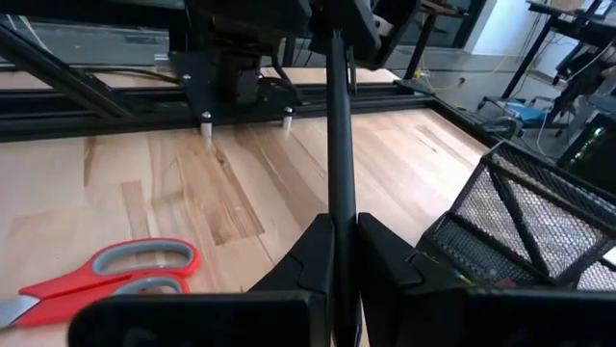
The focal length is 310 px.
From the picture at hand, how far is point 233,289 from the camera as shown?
0.225m

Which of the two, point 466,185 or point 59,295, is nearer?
point 59,295

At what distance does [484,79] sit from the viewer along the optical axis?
3.853m

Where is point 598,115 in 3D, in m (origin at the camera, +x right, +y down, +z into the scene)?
(2.093, -0.425, 2.281)

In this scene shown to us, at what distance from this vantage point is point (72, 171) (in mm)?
281

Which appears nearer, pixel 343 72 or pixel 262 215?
pixel 343 72

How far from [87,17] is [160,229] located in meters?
0.523

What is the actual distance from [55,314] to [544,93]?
4503mm

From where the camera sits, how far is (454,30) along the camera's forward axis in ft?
14.836

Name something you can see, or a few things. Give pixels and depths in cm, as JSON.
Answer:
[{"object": "thin black pen", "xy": [339, 165], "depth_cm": 11.0}]

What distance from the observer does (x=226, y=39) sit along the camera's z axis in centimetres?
35.4

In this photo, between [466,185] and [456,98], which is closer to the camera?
[466,185]

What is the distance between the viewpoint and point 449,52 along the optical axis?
15.027 feet

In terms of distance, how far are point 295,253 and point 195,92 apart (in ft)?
1.209

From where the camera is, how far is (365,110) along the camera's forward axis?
50.9cm

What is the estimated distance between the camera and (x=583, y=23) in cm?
226.0

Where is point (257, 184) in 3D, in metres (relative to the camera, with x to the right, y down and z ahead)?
(-0.058, 0.012, 0.320)

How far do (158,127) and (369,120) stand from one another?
29.9cm
